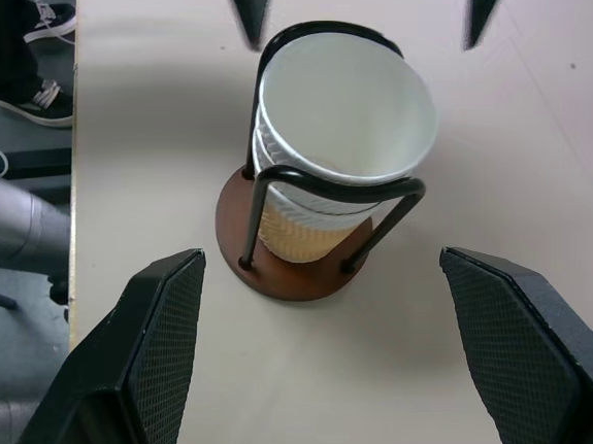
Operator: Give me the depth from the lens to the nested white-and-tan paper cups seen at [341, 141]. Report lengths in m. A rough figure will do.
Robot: 0.21 metres, roughly.
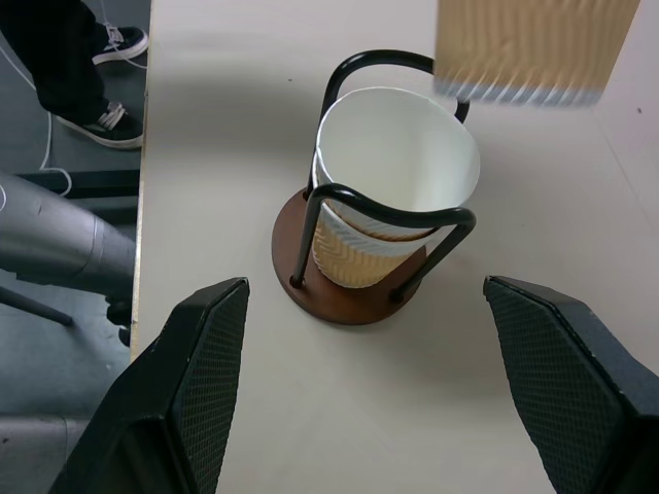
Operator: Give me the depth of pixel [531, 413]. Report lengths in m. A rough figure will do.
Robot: 0.08 metres, roughly.
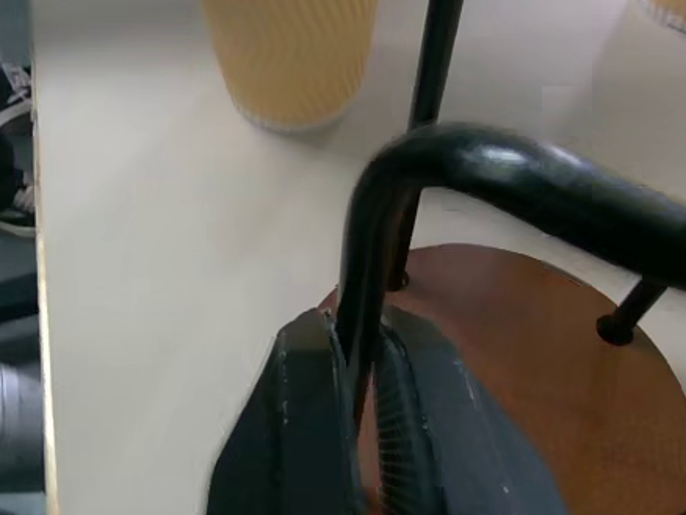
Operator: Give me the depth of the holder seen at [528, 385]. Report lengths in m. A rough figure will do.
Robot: 0.18 metres, roughly.
